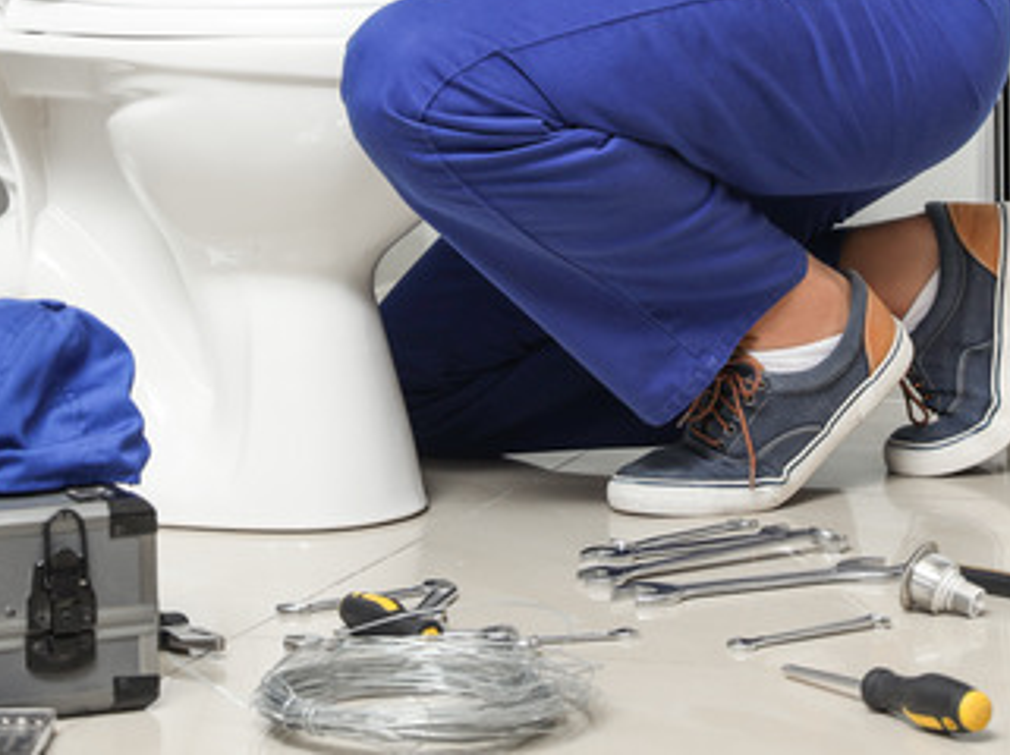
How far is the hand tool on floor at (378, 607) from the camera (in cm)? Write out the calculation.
Opposite edges: (277, 614), (458, 591)
True span parallel to the image plane ~ 11.0 cm
Span in pixels = sqrt((458 - 277)**2 + (614 - 591)**2) = 182 px
Focal length ~ 2690 px
Depth = focal length * true span / span in pixels = 2690 * 11.0 / 182 = 162.6 cm
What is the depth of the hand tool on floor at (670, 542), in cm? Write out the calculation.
Opposite edges: (578, 558), (761, 524)
True span parallel to the image plane ~ 12.7 cm
Span in pixels = sqrt((761 - 578)**2 + (558 - 524)**2) = 186 px
Depth = focal length * true span / span in pixels = 2690 * 12.7 / 186 = 183.7 cm
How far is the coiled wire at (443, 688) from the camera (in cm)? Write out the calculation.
Opposite edges: (253, 694), (593, 694)
True span parallel to the image plane ~ 18.7 cm
Span in pixels = 593 - 253 = 340 px
Depth = focal length * true span / span in pixels = 2690 * 18.7 / 340 = 147.9 cm
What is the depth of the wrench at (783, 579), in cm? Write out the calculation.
Opposite edges: (628, 592), (904, 567)
True span parallel to the image plane ~ 18.0 cm
Span in pixels = sqrt((904 - 628)**2 + (592 - 567)**2) = 277 px
Depth = focal length * true span / span in pixels = 2690 * 18.0 / 277 = 174.8 cm
